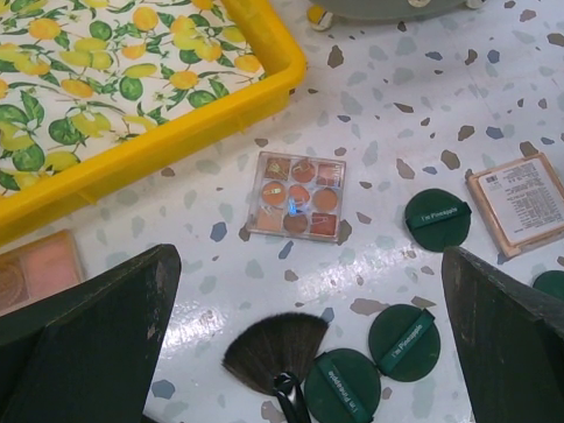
Prompt: If you stuck a marker halfway between the palette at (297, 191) and the round green disc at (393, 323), which side of the marker would the palette be on, right or left?
Response: left

Prompt: Suppose the robot is aiming for the palette but is positioned above the round green disc by mistake. To fix this, should it move right or left?
Response: left

